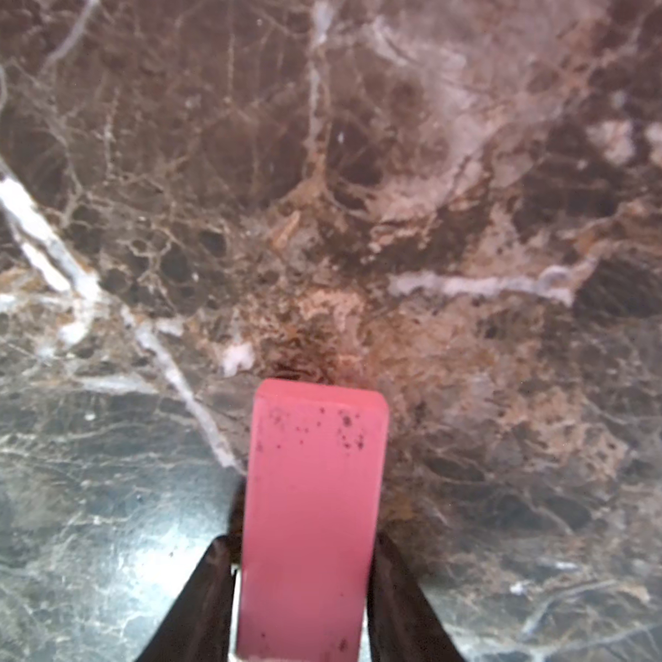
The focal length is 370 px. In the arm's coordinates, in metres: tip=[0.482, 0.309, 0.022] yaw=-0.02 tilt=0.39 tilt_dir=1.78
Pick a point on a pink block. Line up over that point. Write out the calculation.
Pink block: at (313, 459)
Spot straight below the gripper: (298, 552)
Offset right in the picture ≈ 0.004 m
Offset up in the picture ≈ 0.029 m
Picture right, in the arm's axes = (cos(yaw), sin(yaw)) = (cos(-0.02), sin(-0.02)) = (1.000, -0.020)
Picture up, in the arm's axes = (-sin(yaw), cos(yaw)) = (0.020, 1.000)
Move = offset right × picture right + offset up × picture up = 0.004 × (1.000, -0.020) + 0.029 × (0.020, 1.000) = (0.005, 0.029) m
New position = tip + move = (0.482, 0.309) + (0.005, 0.029) = (0.487, 0.338) m
Length of the move = √(0.005² + 0.029²) = 0.029 m
Lined up to begin with (within 0.02 m)? 0.029 ≥ 0.02, so no
